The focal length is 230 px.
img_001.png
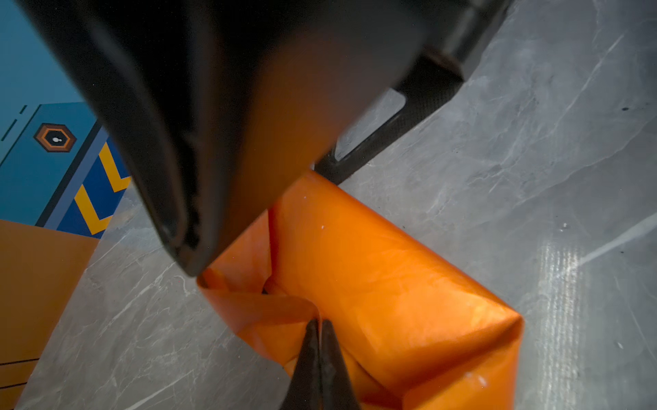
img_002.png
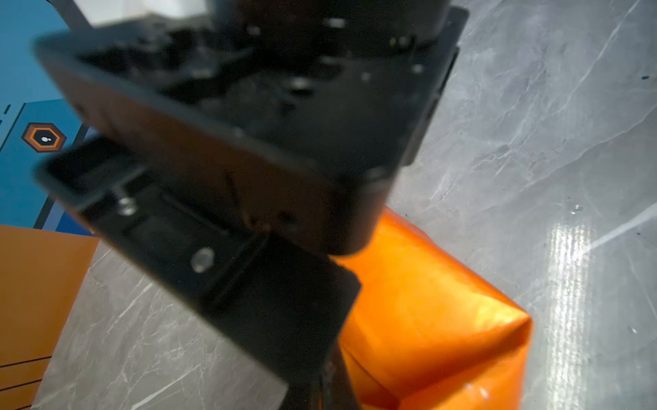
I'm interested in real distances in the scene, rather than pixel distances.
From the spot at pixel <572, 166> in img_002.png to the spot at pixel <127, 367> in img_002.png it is 532 mm.
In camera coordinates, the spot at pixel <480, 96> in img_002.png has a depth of 221 mm.
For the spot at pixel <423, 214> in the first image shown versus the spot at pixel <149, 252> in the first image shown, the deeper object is the spot at pixel <149, 252> in the first image shown.
